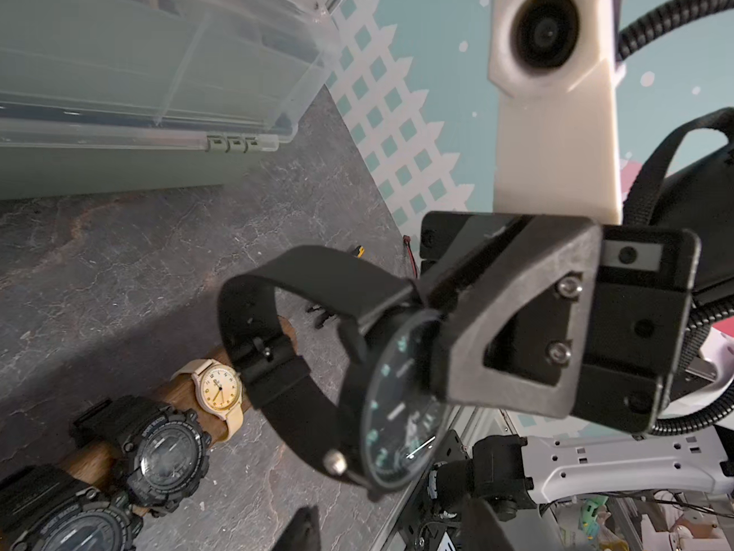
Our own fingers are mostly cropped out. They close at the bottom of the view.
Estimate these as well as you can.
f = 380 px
Q: Using the camera on the wrist, should the hand be nudged up or down to point right at the black watch at (67, 530)?
A: down
Q: I need to center on the black watch at (67, 530). Shift left or right?
A: left
Q: How much further along its pointing direction must the tool tip go to reach the level of the beige watch at (217, 385)? No need to be exact. Say it as you would aloud.
A: one hundred fifty-four millimetres
Q: How far to the side of the end effector does the beige watch at (217, 385) lie? No need to be exact. Say it as you would aloud.
A: left: one hundred twenty-one millimetres
Q: Would moving the gripper 33 millimetres in its pointing direction leave it still before the black watch at (67, 530)? Return a boolean.
A: true
